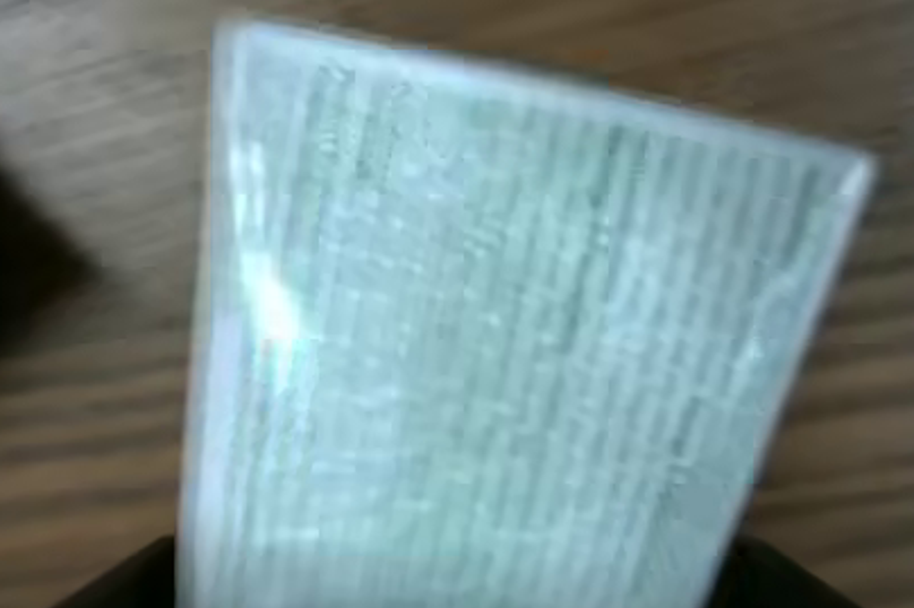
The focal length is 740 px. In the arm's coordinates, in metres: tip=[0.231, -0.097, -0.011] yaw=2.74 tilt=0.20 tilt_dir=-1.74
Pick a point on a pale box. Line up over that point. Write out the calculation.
Pale box: at (487, 403)
Where the gripper would land: (458, 573)
Offset right in the picture ≈ 0.003 m
Offset up in the picture ≈ 0.028 m
Picture right, in the arm's axes = (cos(yaw), sin(yaw)) = (cos(2.74), sin(2.74)) = (-0.920, 0.391)
Picture up, in the arm's axes = (-sin(yaw), cos(yaw)) = (-0.391, -0.920)
Move = offset right × picture right + offset up × picture up = 0.003 × (-0.920, 0.391) + 0.028 × (-0.391, -0.920) = (-0.014, -0.025) m
Goal = tip + move = (0.231, -0.097) + (-0.014, -0.025) = (0.217, -0.122) m
Length of the move = √((-0.014)² + (-0.025)²) = 0.029 m
Lined up to begin with (within 0.02 m)? 0.029 ≥ 0.02, so no
